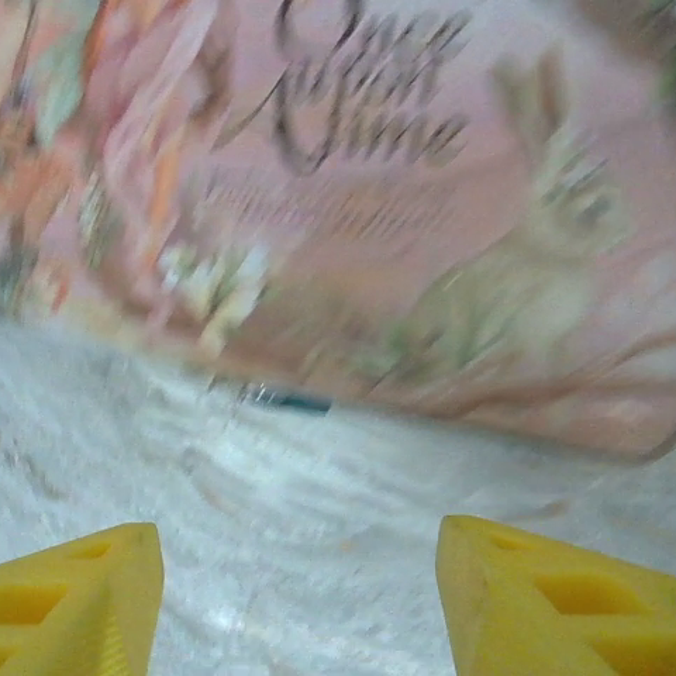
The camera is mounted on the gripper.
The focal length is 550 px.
**Question:** I'm trying to aim at the pink box at (404, 211) — tell me the sideways and up/down shift. Answer in centimeters. A rough figure will do. Answer in a sentence.
**Answer:** Translate 3cm right and 4cm up.

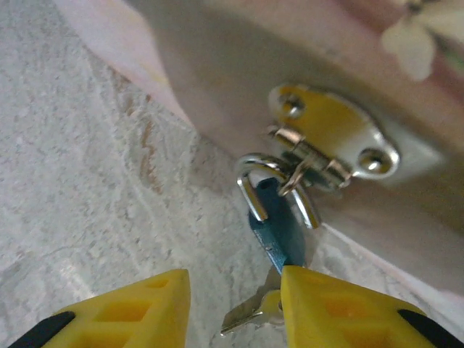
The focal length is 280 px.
**Question:** I'm trying to aim at the key at (270, 305) — tell me the sideways and up/down shift. Answer in centimeters. A rough figure will do. Answer in a sentence.
**Answer:** Translate 1cm right and 2cm down.

